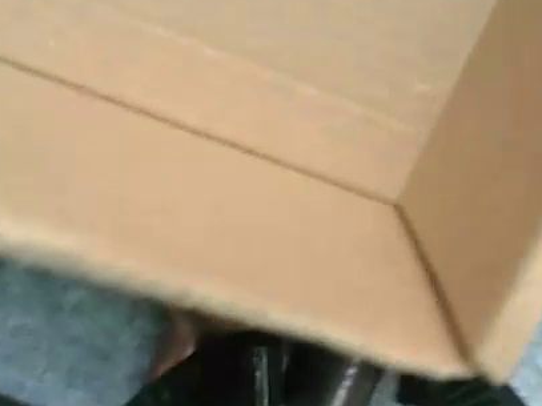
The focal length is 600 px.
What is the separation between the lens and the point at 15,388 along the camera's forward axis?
129mm

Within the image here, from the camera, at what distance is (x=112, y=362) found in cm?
12.5

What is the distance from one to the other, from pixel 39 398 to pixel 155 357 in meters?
0.029

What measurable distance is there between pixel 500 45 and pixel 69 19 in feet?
0.229

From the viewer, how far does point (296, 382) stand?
0.111m

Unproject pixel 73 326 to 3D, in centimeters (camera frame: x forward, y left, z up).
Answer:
(12.3, 3.9, -2.5)

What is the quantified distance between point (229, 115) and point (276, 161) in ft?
0.038

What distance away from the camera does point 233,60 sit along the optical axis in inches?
4.06

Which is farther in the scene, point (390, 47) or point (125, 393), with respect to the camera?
point (125, 393)

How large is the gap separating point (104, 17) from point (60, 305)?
0.183ft

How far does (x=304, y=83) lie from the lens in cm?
10.3

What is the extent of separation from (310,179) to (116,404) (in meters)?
0.064

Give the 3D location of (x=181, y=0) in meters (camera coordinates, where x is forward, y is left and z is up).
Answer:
(0.101, 0.014, 0.033)

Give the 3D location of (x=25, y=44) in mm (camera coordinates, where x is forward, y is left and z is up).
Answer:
(106, 41, 27)

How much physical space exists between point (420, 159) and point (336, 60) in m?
0.023

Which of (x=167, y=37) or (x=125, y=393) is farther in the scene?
(x=125, y=393)

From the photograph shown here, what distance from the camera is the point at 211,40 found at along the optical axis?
0.336ft

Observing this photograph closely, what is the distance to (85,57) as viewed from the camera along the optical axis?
106 millimetres

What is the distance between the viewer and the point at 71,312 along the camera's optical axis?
12.2 centimetres

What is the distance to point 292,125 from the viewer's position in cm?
10.6
